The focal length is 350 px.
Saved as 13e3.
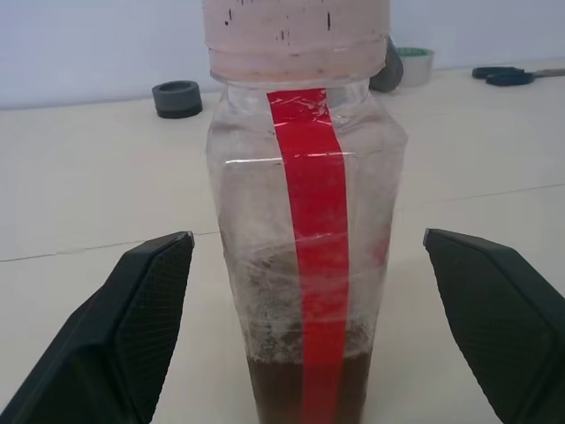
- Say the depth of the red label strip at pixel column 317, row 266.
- 8.6 cm
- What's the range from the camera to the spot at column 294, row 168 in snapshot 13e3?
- 7.2 cm
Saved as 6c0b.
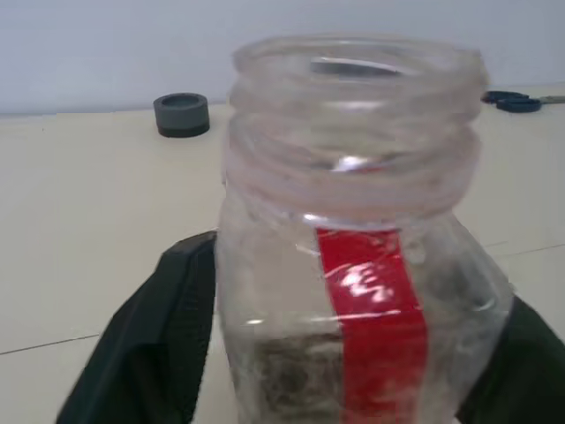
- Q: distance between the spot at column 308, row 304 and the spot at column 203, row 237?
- 3.2 cm
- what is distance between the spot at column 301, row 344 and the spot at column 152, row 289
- 3.3 cm
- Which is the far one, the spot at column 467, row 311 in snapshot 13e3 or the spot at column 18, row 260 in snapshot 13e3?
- The spot at column 18, row 260 in snapshot 13e3
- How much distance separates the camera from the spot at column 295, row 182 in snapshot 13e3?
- 7.3 cm
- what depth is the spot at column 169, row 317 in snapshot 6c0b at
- 6.6 cm
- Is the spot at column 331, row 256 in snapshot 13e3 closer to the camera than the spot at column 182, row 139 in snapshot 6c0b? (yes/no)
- Yes
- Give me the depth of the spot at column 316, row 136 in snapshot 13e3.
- 7.3 cm
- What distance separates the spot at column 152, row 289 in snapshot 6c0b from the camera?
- 6.9 cm
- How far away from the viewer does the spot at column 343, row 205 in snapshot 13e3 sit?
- 7.5 cm
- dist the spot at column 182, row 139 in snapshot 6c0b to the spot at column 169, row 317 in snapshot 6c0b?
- 37.9 cm
